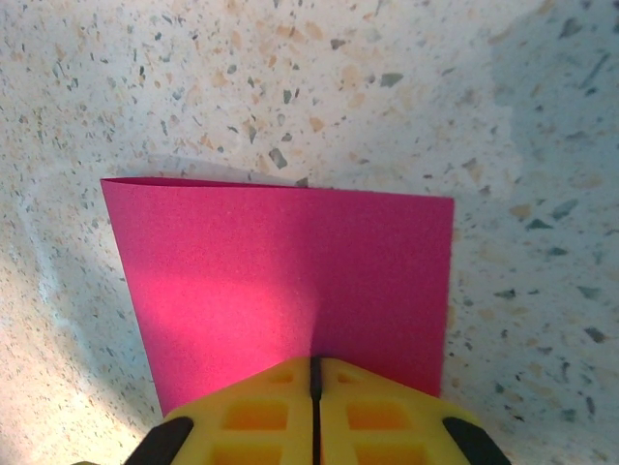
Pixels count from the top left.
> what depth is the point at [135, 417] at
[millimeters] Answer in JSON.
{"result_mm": 162}
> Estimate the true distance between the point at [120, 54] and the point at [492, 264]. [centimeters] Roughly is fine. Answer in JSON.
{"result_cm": 10}
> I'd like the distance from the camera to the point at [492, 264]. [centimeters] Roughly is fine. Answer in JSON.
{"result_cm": 6}
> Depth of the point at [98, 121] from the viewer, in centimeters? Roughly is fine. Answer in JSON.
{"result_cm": 11}
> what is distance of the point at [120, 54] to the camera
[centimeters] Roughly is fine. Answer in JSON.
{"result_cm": 10}
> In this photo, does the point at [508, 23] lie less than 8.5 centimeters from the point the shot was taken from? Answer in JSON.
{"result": true}
